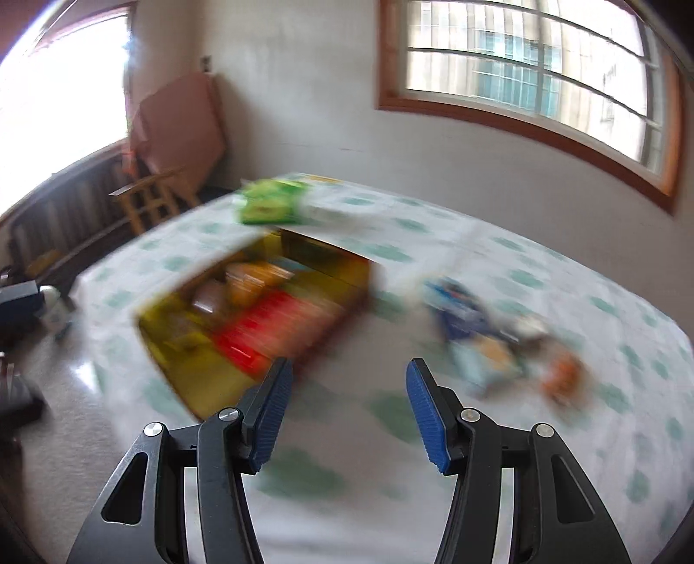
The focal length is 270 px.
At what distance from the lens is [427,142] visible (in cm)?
107.3

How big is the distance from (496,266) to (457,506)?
0.428 m

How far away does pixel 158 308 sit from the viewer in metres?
0.248

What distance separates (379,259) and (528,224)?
977mm

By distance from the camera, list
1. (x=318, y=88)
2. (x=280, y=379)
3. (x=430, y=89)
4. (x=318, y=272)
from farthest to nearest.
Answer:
(x=318, y=88), (x=430, y=89), (x=318, y=272), (x=280, y=379)

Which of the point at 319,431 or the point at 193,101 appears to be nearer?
the point at 319,431

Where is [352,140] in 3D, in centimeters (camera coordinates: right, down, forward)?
(2.1, -84.3, 129.9)

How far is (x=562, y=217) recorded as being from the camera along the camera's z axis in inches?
33.21

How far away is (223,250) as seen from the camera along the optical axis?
42.4 centimetres

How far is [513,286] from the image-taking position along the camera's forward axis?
355 millimetres

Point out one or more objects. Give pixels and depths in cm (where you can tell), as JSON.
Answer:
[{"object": "gold tin box", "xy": [360, 277]}, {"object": "red packet", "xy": [269, 330], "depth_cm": 25.5}, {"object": "green pack", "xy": [271, 203], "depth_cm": 47.1}]

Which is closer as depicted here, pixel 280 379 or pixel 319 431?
pixel 280 379

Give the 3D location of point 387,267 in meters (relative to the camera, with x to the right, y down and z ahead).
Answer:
(0.057, -0.039, 0.384)

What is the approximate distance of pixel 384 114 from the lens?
43.84 inches

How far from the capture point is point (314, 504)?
5.97 inches

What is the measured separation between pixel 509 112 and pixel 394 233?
98.9 centimetres

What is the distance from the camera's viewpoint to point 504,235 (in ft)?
1.623

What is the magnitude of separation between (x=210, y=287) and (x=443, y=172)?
1.163 meters
